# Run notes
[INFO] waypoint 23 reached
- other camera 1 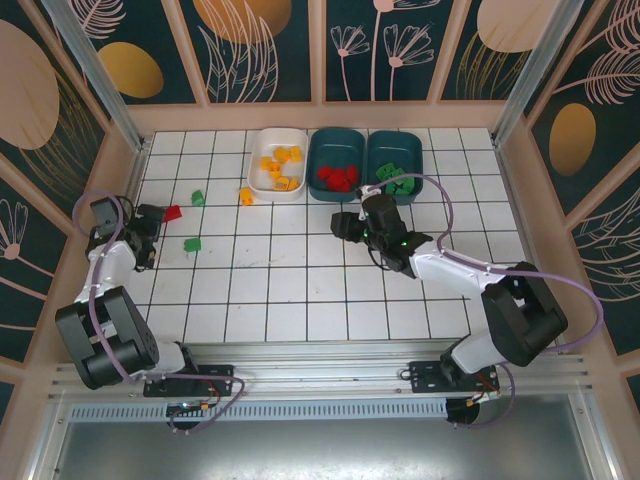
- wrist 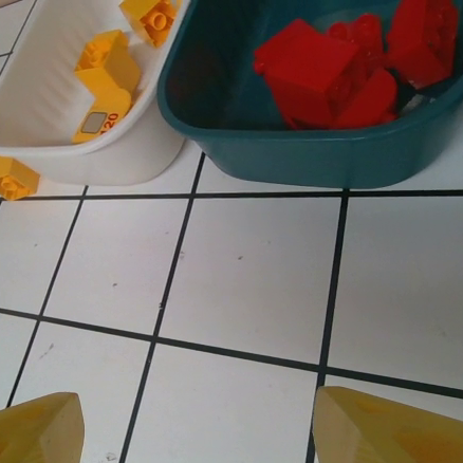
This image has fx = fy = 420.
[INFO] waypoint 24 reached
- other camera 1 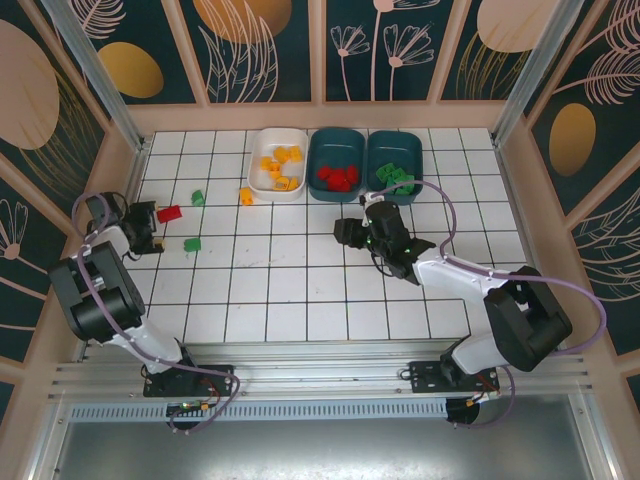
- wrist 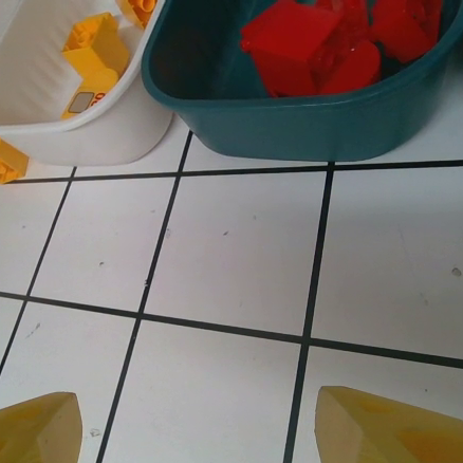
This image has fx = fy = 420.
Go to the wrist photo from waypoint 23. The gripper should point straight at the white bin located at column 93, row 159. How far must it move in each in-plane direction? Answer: To line the gripper up with the white bin located at column 93, row 159, it should move 2.5 inches to the left and 0.4 inches up.
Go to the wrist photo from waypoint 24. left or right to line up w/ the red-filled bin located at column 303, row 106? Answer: To reach the red-filled bin located at column 303, row 106, the hand has to go right.
